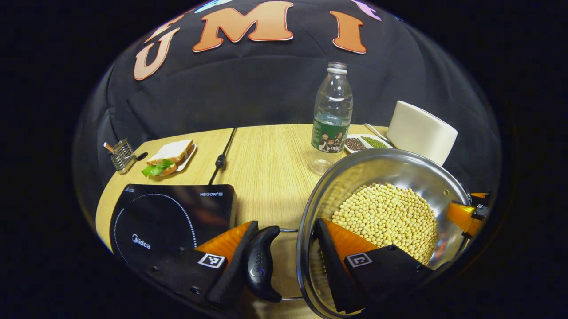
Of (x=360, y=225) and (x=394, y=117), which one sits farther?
(x=394, y=117)

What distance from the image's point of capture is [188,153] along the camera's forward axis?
30.9 centimetres

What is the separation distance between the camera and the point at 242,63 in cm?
33.6

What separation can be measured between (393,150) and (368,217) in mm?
121

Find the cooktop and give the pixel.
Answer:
(168, 217)

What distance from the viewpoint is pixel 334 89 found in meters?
0.176

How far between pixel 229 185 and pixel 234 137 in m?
0.263

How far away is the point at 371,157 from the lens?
0.168 metres

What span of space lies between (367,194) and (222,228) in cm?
20.4

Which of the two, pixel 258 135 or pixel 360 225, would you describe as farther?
pixel 258 135

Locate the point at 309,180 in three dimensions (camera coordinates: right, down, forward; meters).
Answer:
(0.048, 0.043, 0.263)

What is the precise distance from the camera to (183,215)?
13.4 cm

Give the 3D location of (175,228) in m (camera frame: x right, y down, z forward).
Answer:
(-0.134, 0.096, 0.115)

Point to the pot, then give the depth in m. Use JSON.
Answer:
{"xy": [390, 177], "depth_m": 0.186}

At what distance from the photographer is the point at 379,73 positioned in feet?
1.167

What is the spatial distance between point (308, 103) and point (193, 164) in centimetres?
42.8

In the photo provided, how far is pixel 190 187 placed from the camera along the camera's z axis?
17.7 cm

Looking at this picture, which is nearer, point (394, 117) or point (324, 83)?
point (324, 83)

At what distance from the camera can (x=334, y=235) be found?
0.330 ft
